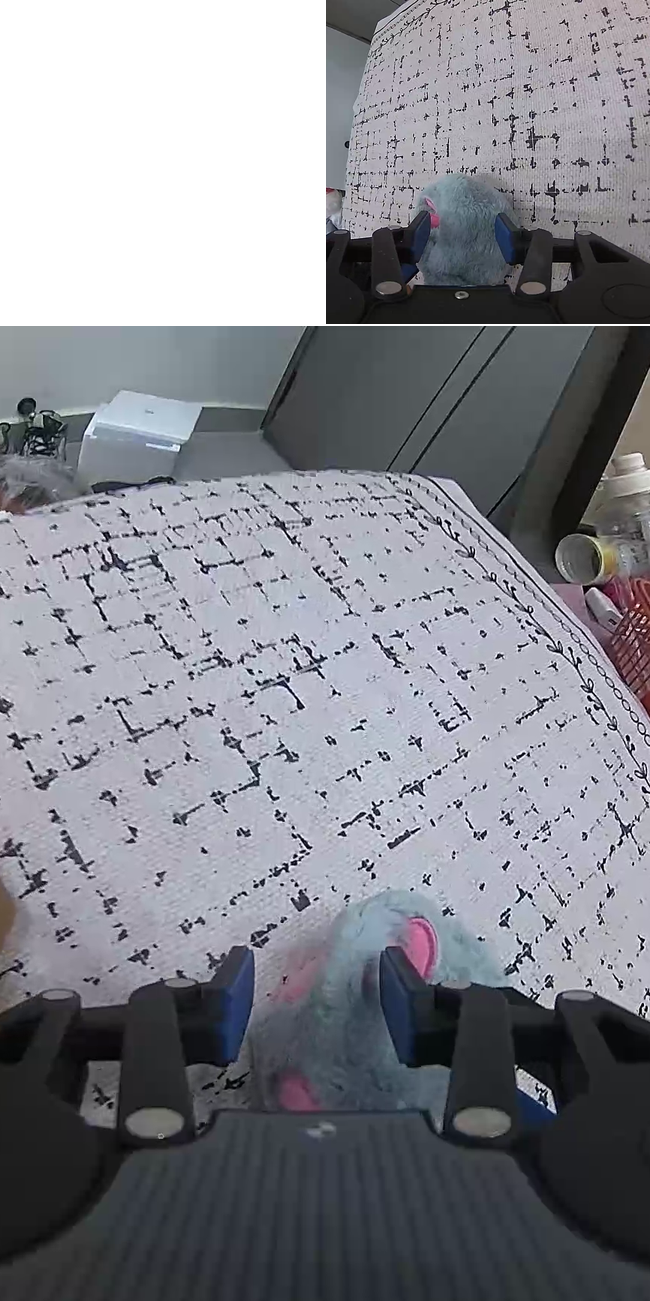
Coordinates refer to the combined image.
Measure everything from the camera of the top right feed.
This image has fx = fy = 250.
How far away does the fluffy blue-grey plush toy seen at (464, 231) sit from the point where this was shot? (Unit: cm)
14.2 cm
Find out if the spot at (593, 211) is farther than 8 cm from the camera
yes
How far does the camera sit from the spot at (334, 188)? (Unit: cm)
116.1 cm
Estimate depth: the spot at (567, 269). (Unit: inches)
6.0 in
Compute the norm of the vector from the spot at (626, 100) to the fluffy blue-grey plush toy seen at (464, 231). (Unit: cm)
14.0 cm
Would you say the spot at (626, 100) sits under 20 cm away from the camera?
yes
